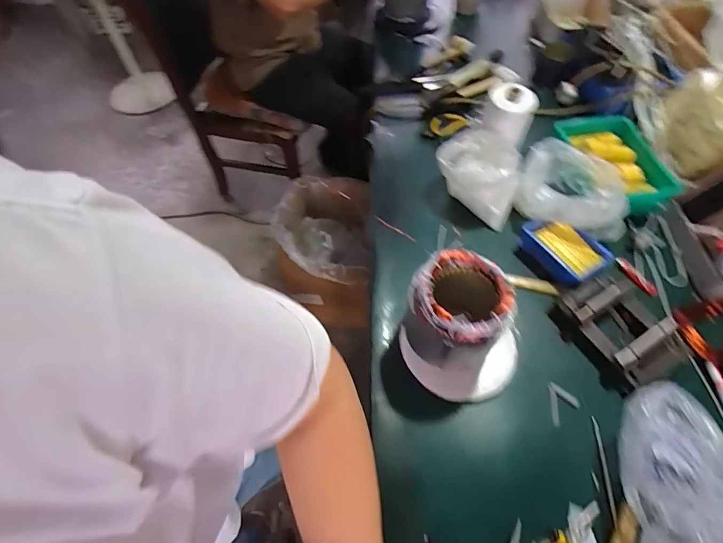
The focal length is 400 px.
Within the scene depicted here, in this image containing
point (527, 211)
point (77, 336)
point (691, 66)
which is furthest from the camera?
point (691, 66)

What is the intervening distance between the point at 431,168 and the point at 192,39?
1.05 metres

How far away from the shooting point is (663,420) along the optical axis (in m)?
0.59

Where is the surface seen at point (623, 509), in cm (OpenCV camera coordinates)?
(37.9, 34.3, 58.1)

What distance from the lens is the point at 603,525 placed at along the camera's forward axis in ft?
1.90

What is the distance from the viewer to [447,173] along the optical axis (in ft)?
2.88

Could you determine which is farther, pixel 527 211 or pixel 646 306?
pixel 527 211

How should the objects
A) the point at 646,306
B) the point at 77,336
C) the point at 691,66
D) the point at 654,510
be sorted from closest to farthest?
the point at 77,336 → the point at 654,510 → the point at 646,306 → the point at 691,66

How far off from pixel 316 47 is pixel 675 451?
146.8 cm

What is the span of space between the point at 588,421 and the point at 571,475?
0.09 meters

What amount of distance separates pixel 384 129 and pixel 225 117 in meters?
0.84

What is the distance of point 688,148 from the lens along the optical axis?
900 millimetres

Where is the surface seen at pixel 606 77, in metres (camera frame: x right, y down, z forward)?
(0.604, -0.478, 0.991)

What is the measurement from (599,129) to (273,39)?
3.382 feet

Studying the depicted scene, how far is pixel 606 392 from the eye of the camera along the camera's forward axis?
2.308 feet

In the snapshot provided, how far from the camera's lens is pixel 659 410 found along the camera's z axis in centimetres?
58.2

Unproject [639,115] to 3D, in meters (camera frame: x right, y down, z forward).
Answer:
(0.688, -0.387, 0.996)

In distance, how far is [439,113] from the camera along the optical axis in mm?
1062

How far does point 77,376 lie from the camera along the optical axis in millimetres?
129

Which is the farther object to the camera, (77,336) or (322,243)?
(322,243)

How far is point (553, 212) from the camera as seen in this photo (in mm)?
807

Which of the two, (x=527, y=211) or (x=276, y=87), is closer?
(x=527, y=211)

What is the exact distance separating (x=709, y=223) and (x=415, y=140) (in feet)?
2.15
